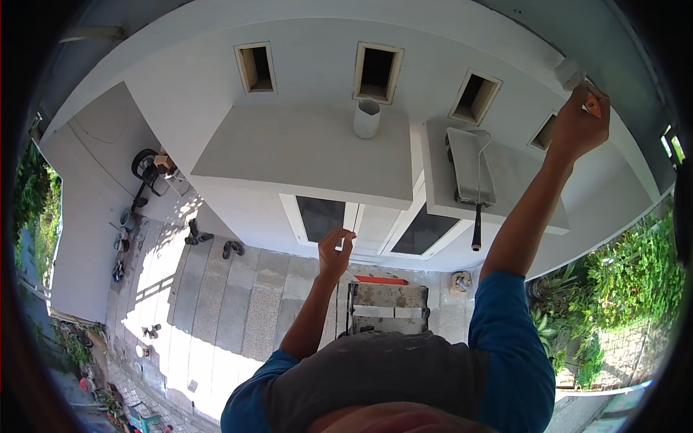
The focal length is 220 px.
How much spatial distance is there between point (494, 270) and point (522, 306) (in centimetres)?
10.4

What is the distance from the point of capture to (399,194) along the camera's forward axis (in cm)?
67.0

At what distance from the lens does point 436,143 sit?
2.519 feet

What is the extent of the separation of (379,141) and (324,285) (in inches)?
20.06

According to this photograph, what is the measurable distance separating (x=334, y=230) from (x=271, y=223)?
159.6cm

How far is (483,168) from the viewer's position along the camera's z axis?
669 mm

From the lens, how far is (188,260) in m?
2.349

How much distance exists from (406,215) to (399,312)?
1497 mm

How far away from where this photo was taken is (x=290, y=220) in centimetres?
183.0

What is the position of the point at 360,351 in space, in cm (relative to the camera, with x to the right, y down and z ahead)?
(1.1, 19.1, 26.9)

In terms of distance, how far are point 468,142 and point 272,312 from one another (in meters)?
2.540

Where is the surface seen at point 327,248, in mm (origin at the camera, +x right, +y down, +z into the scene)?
(-55, 76, 493)

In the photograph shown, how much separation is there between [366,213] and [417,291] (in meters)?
0.875

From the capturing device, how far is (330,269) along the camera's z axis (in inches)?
19.63

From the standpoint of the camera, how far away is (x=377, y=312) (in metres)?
2.435

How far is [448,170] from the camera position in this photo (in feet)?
2.333

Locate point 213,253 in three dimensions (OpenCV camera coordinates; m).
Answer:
(-1.813, 0.507, 2.462)

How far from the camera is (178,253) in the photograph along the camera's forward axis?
2.332 m
